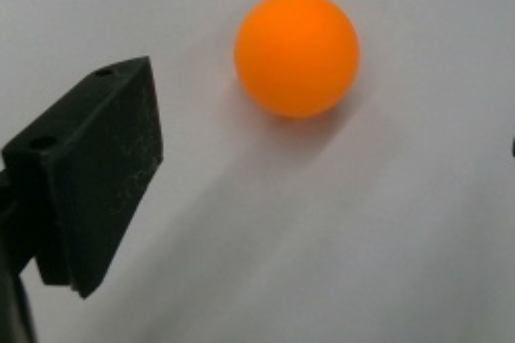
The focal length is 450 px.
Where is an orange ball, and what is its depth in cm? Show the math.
Pixel: (296, 44)
Edge pixels: (234, 54), (358, 54)
Apparent size = 358 − 234 = 124 px
True size ≈ 3.8 cm
Depth = focal length × true size ÷ apparent size = 450 × 3.8 ÷ 124 = 13.8 cm
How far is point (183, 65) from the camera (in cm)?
16.0
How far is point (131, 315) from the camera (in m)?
0.124
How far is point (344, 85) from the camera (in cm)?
13.8
